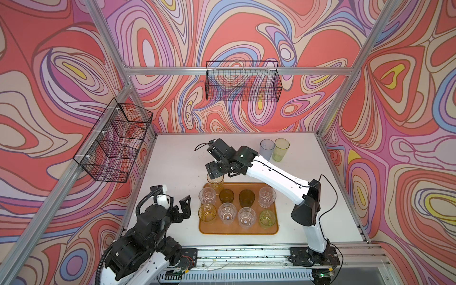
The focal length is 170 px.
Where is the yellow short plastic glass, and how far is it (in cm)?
(207, 212), 87.0 cm
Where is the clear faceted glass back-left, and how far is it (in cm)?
(208, 195), 91.2 cm
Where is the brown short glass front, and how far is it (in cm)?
(225, 195), 85.8 cm
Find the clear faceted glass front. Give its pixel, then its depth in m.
(227, 211), 0.870 m
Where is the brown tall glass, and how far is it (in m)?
(246, 197), 0.849 m
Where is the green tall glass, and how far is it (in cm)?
(281, 145), 98.3 cm
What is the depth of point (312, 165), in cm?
106.0
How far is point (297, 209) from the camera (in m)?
0.500
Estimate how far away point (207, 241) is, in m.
0.807
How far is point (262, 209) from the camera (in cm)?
89.5
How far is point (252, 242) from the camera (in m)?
0.801
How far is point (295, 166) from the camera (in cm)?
106.1
